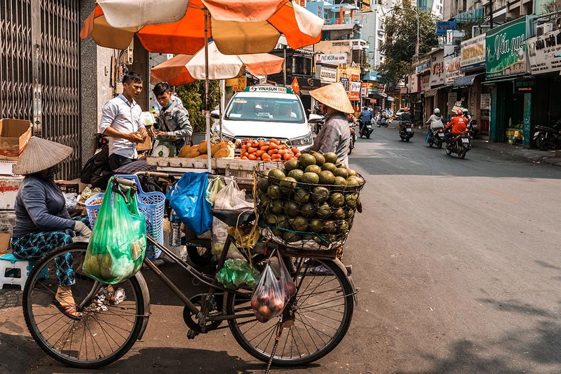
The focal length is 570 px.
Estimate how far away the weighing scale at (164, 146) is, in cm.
733.2
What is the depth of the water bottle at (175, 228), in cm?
561.3
